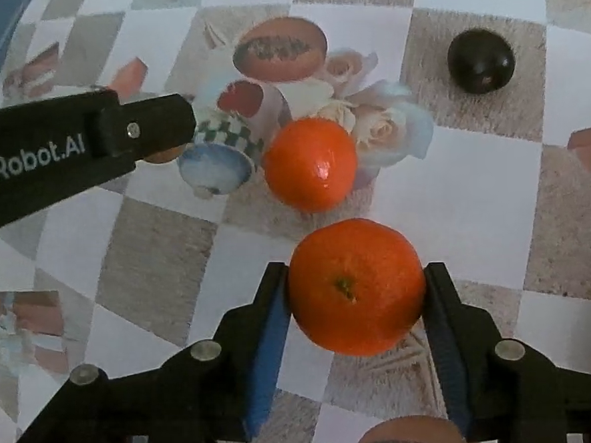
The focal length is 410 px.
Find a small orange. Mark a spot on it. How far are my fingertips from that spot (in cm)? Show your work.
Where the fingertips would meet: at (355, 282), depth ≈ 12.9 cm
Small orange: at (355, 277), depth ≈ 10.1 cm
Ahead = object depth − fingertip depth = 10.1 − 12.9 = -2.8 cm
Right of the fingertips ≈ 0.0 cm
Down from the fingertips ≈ -0.9 cm
Total distance = √(ahead² + right² + down²) = √((-2.8)² + 0.0² + (-0.9)²) = 2.9 cm
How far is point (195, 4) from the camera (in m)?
0.231
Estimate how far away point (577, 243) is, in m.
0.144
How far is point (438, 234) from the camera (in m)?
0.158
